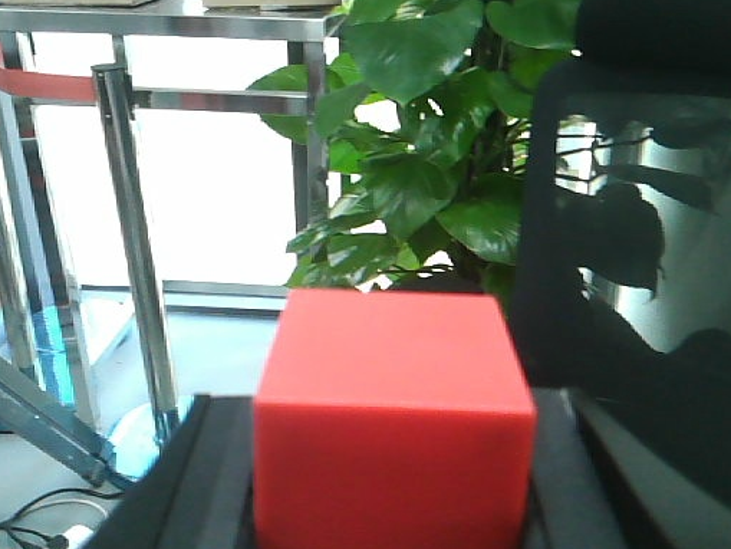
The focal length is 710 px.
Input: Next, the distance between the spot at (x=720, y=239) and the spot at (x=308, y=404). (in cm)
Output: 78.0 centimeters
Input: Find the depth of the matte red cube at (x=394, y=427). (in cm)
Output: 8.2 centimeters
Input: Between the spot at (x=75, y=25) and the matte red cube at (x=394, y=427), how far is it in cm?
Output: 131.0 centimeters
Input: Checking: how far is the spot at (x=308, y=404) from my camera right now in cm?
Output: 8.1 centimeters
Input: The spot at (x=75, y=25) vs the spot at (x=308, y=453): is the first one nearer the camera? Answer yes or no.
Output: no
Input: Tell me if the spot at (x=299, y=134) is nearer to the camera than 300 centimeters. Answer yes or no.
Output: yes
